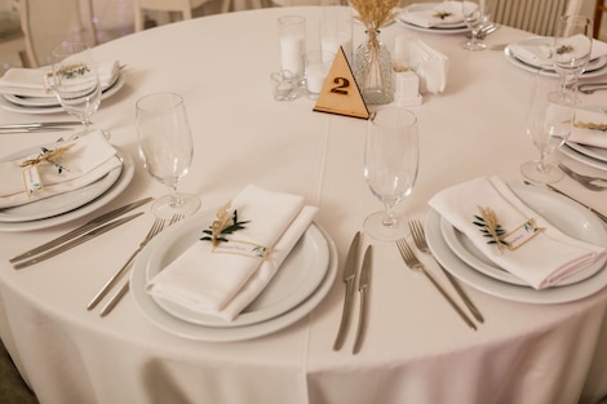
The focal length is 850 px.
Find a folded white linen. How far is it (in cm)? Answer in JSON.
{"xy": [512, 216], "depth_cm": 120.3}
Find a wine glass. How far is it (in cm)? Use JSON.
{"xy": [390, 168], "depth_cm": 117.4}
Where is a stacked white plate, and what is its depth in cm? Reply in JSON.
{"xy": [261, 313], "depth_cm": 105.2}
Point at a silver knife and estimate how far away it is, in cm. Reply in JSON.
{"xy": [82, 229], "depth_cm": 124.6}
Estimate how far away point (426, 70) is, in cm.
162.7
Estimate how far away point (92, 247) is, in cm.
120.7
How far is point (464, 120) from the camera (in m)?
1.554
